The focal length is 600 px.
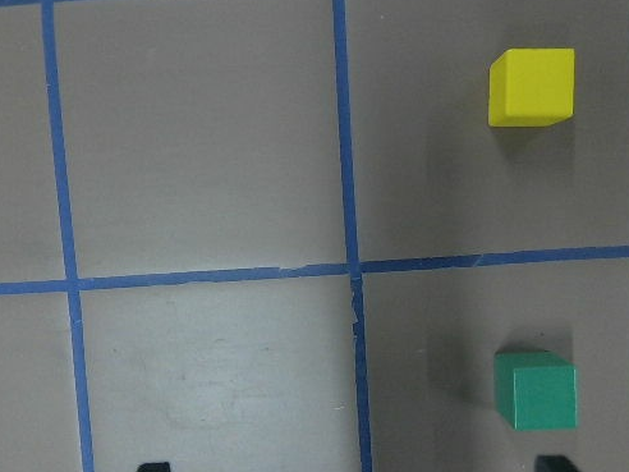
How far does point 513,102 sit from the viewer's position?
44.2 cm

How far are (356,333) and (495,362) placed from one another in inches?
4.68

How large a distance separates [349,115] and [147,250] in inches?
7.89

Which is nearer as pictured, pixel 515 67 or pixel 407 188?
pixel 515 67

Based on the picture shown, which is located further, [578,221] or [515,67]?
[578,221]

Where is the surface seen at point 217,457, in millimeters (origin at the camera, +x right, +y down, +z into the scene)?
(-83, 191, 509)

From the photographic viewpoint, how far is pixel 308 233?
49.6cm

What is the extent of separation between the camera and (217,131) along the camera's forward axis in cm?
49.0

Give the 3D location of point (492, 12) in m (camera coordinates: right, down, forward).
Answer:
(0.141, -0.177, 0.480)

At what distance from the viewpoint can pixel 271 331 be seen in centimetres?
50.2

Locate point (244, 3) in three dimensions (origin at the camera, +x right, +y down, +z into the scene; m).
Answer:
(-0.055, -0.185, 0.481)

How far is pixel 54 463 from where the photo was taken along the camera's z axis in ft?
1.681

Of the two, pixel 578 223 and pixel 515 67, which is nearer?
pixel 515 67

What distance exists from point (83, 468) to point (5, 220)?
0.223 metres

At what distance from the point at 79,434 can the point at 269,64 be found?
0.352 metres

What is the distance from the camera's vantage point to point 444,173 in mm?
492

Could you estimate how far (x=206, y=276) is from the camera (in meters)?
0.499

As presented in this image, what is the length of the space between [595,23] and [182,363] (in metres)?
0.435

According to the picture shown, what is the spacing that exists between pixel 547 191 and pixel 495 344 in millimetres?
134

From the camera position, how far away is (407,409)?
1.660 ft

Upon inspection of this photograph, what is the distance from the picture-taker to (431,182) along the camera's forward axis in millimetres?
492
